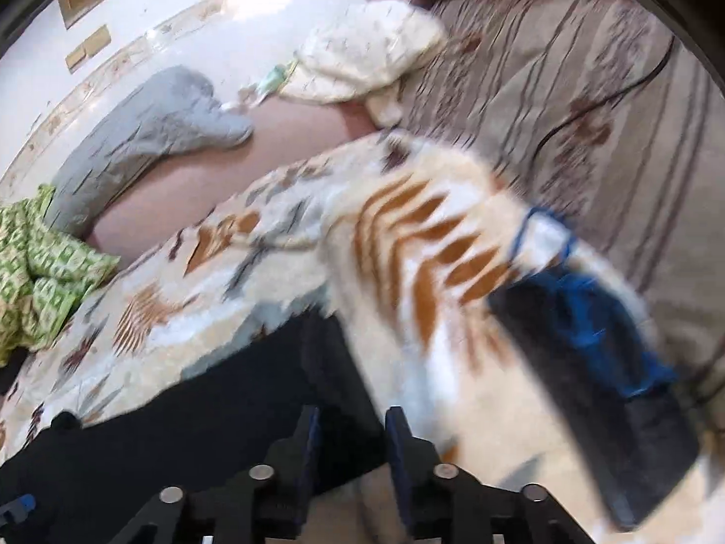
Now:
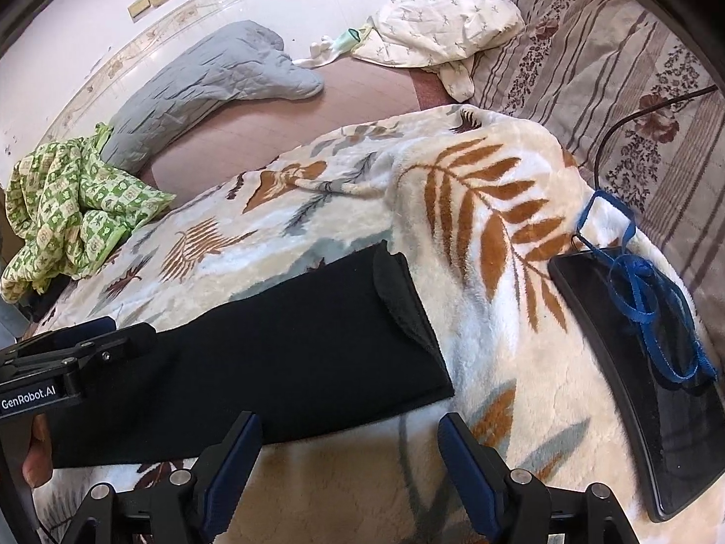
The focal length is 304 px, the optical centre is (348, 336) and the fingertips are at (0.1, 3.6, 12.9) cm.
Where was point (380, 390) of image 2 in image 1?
[330, 463]
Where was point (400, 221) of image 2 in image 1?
[334, 276]
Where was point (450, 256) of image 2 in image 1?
[384, 313]
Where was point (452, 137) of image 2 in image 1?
[378, 180]
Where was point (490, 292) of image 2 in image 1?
[427, 349]
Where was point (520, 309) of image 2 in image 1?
[459, 358]
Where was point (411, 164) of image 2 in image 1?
[338, 217]
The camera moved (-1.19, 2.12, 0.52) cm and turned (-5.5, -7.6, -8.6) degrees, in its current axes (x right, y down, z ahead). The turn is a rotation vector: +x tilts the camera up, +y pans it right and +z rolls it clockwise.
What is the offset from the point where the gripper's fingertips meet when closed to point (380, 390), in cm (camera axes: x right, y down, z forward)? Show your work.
Same point in image 1: (330, 463)
Lens distortion: too large to triangulate
Estimated depth ~ 13.0 cm
Right of the camera = (x - centre x) * depth / focal length = (380 - 348) * 13.0 / 304 = 1.4 cm
Down from the camera = (y - centre y) * depth / focal length = (390 - 336) * 13.0 / 304 = 2.3 cm
From the fingertips = (right, down, depth) - fingertips = (1.4, 2.3, 13.0) - (0.1, 3.6, 12.9) = (1.3, -1.3, 0.1) cm
Would closing now pinch that exact spot? maybe
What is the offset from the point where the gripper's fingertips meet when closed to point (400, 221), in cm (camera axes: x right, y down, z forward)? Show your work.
Same point in image 1: (334, 276)
Lens distortion: too large to triangulate
Estimated depth ~ 21.9 cm
Right of the camera ~ 4.0 cm
Down from the camera ~ -8.8 cm
From the fingertips = (right, down, depth) - fingertips = (4.0, -8.8, 21.9) - (0.1, 3.6, 12.9) = (3.9, -12.4, 9.0) cm
Would closing now pinch that exact spot? no
